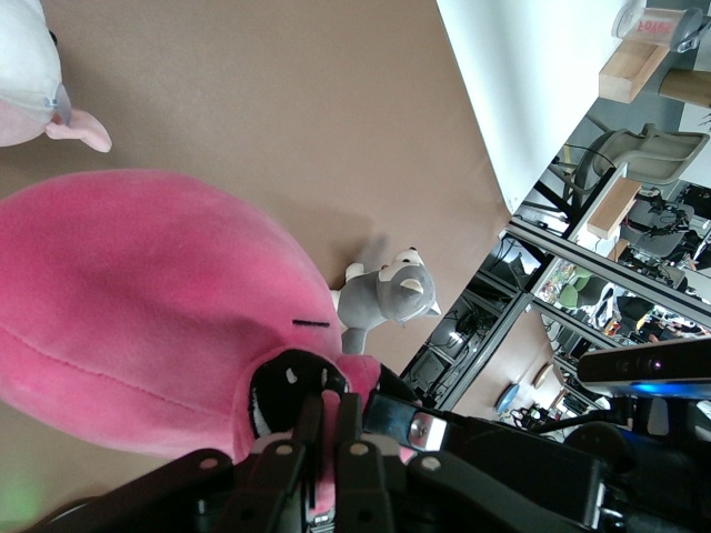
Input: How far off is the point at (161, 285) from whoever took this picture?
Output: 18.4 centimetres.
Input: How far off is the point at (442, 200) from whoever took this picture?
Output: 92.7 centimetres.
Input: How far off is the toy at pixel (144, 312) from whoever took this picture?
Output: 18.0 centimetres.
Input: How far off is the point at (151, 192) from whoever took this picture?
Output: 18.5 centimetres.
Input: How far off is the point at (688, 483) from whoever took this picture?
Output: 19.9 centimetres.
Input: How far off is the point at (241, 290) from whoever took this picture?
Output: 19.7 centimetres.
